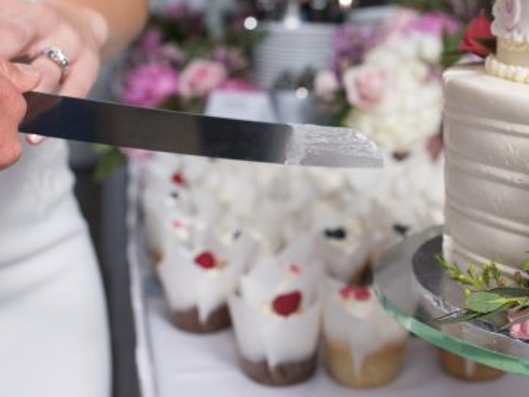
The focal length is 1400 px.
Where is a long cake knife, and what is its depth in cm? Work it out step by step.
Position in the image: (196, 133)
Edges: (25, 115), (382, 154)
Size in the image = √((382 − 25)² + (154 − 115)²) = 359 px
Physical size ≈ 20.7 cm
Depth = focal length × physical size / size in the image = 1400 × 20.7 / 359 = 80.7 cm
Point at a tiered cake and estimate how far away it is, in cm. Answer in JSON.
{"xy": [523, 77], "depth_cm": 87.7}
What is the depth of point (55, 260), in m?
1.12
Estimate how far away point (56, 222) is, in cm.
112.4
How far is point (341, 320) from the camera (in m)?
1.12
